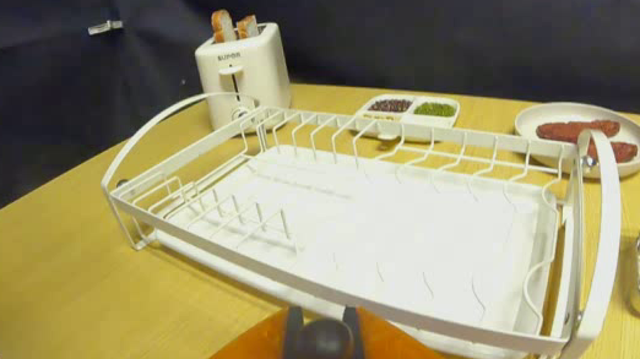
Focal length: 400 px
Prompt: Is the white toaster at x=243, y=68 nearer to the point the photo was taken from than the white dish rack at x=378, y=233? Yes or no?
Response: No

Prompt: What's the camera depth reading for the small two-part dish at x=408, y=110 (mm)?
Response: About 609 millimeters

Prompt: From the camera's point of view, is pixel x=272, y=75 or pixel x=277, y=257 farther away?
Response: Pixel x=272, y=75

Prompt: Length of the straight line joining pixel x=164, y=338 and the white dish rack at x=378, y=233 (mm)?
Response: About 210 millimeters

Prompt: How far off is pixel x=459, y=14 from whoever took this picture (mm)?
Response: About 642 millimeters

Prompt: Seen from the camera, which is farther off, pixel x=553, y=20 or pixel x=96, y=60?
Response: Pixel x=96, y=60

